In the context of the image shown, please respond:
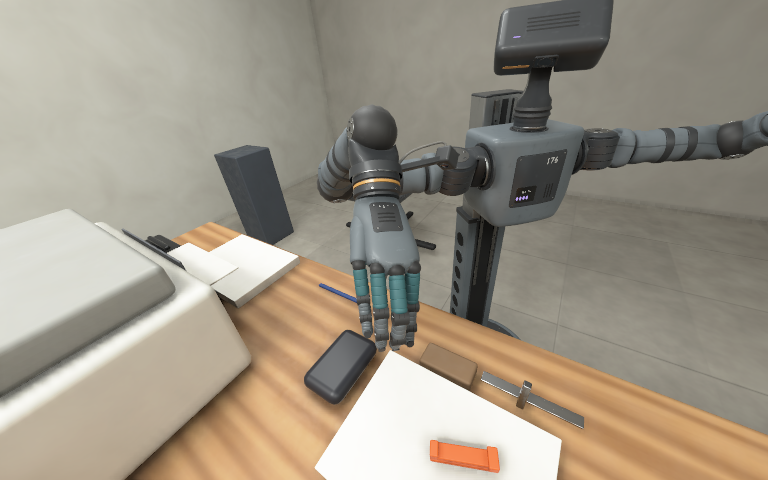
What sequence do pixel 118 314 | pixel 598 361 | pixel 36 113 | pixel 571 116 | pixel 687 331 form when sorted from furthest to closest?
pixel 571 116, pixel 36 113, pixel 687 331, pixel 598 361, pixel 118 314

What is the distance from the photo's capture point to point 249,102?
9.748 feet

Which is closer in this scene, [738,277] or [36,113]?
[738,277]

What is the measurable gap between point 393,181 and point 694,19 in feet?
9.84

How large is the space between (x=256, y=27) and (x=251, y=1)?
209mm

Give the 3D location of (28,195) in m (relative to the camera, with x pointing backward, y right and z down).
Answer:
(-1.876, -2.428, -0.304)

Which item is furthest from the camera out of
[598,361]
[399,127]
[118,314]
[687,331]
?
[399,127]

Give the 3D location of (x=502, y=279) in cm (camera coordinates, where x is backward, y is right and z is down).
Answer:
(-185.8, 80.2, 26.7)

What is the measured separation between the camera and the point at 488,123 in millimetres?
717

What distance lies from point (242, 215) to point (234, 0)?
6.888 feet

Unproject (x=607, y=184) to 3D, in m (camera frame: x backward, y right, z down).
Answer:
(-2.602, 2.117, -0.526)

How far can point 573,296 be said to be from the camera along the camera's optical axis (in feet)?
5.52

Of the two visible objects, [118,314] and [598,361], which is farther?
[598,361]

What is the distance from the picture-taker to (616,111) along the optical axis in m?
2.32

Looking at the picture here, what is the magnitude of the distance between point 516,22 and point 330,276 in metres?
0.71

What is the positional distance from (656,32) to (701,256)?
1.64 m

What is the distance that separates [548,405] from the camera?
46.2cm

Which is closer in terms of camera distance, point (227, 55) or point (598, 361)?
point (598, 361)

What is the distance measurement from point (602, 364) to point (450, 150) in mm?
1531

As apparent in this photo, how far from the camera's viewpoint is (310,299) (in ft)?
2.38

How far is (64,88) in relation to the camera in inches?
74.70

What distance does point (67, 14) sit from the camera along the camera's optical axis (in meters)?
1.83

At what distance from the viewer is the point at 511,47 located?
1.635ft
